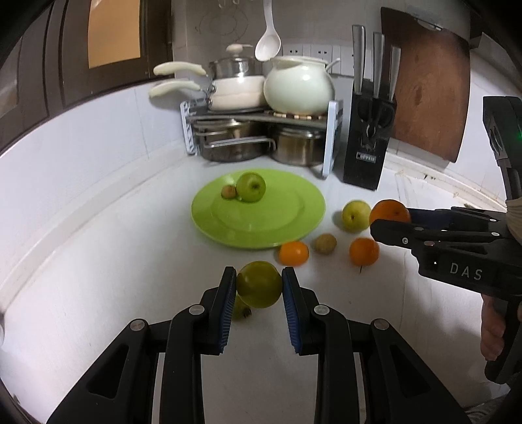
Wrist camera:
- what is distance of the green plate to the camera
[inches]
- It's roughly 13.1 inches from the lens.
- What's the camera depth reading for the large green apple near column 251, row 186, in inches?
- 12.7 inches or so.
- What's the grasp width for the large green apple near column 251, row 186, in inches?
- My estimate is 2.0 inches.
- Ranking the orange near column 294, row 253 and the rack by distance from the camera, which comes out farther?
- I think the rack.
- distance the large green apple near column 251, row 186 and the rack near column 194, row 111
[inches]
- Estimated: 13.6 inches.
